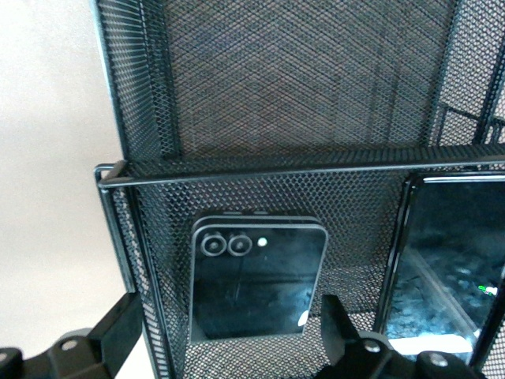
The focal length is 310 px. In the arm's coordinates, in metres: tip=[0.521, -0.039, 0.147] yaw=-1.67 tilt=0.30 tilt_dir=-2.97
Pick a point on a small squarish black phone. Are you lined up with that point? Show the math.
Small squarish black phone: pixel (257, 277)
Where the gripper would land: (233, 289)
Offset right in the image ≈ 0.013 m
Offset up in the image ≈ 0.007 m
Image right, in the arm's axes = (cos(yaw), sin(yaw)) = (cos(-1.67), sin(-1.67)) = (-0.099, -0.995)
Image up, in the arm's axes = (-sin(yaw), cos(yaw)) = (0.995, -0.099)
Move = offset right × image right + offset up × image up = 0.013 × (-0.099, -0.995) + 0.007 × (0.995, -0.099) = (0.006, -0.014) m
Target = tip + move = (0.521, -0.039) + (0.006, -0.014) = (0.527, -0.053) m
Length of the move = √(0.006² + (-0.014)²) = 0.015 m
Lined up (within 0.02 m)? 0.015 < 0.02, so yes
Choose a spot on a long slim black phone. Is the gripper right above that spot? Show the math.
Long slim black phone: pixel (450, 260)
Where the gripper would land: (233, 289)
Offset right in the image ≈ 0.134 m
Offset up in the image ≈ 0.004 m
Image right, in the arm's axes = (cos(yaw), sin(yaw)) = (cos(-1.67), sin(-1.67)) = (-0.099, -0.995)
Image up, in the arm's axes = (-sin(yaw), cos(yaw)) = (0.995, -0.099)
Move = offset right × image right + offset up × image up = 0.134 × (-0.099, -0.995) + 0.004 × (0.995, -0.099) = (-0.009, -0.134) m
Target = tip + move = (0.521, -0.039) + (-0.009, -0.134) = (0.512, -0.173) m
Length of the move = √((-0.009)² + (-0.134)²) = 0.134 m
Lined up (within 0.02 m)? 0.134 ≥ 0.02, so no
